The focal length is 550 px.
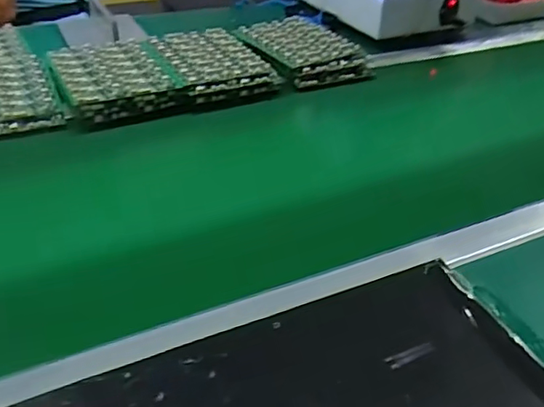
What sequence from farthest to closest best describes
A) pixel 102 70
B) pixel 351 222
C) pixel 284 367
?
pixel 351 222 > pixel 102 70 > pixel 284 367

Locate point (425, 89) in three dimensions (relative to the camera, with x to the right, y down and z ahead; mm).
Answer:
(323, -240, 1167)

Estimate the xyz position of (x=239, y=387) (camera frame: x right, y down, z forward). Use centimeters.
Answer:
(-2.6, 14.7, 44.0)

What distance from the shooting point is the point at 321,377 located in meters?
0.463

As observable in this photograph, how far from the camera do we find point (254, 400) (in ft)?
1.412

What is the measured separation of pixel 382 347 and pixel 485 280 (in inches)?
5.94

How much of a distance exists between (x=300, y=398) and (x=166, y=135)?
901 mm

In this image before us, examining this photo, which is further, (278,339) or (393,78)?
(393,78)

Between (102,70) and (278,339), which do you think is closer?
(278,339)

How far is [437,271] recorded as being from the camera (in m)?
0.566

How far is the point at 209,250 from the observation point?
4.010 feet

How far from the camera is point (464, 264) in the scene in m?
0.581

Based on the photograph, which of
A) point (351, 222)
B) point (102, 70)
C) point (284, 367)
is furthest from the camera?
point (351, 222)

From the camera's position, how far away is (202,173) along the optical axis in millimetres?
1245

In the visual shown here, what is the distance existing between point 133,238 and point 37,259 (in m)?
0.198

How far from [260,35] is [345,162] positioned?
33.6cm

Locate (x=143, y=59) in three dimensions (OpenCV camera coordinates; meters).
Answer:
(-0.194, -0.218, 0.835)

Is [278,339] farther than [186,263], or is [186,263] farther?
[186,263]

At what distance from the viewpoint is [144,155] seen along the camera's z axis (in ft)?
4.066

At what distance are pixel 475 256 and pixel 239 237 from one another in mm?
686

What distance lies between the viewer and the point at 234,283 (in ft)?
3.942

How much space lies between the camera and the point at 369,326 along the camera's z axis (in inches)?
20.02
